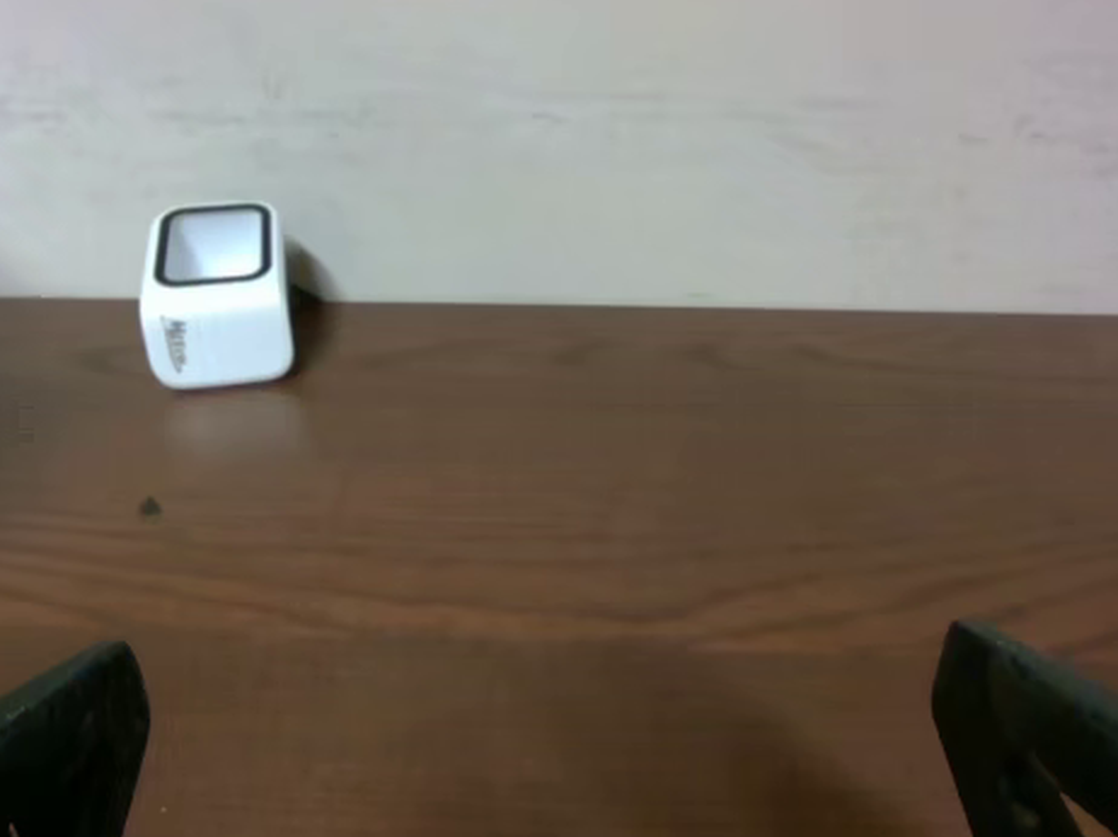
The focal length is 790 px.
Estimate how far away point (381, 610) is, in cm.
33.3
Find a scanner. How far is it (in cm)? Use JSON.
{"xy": [221, 293], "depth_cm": 46.9}
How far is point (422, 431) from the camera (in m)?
0.452
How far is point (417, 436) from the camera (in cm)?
44.7
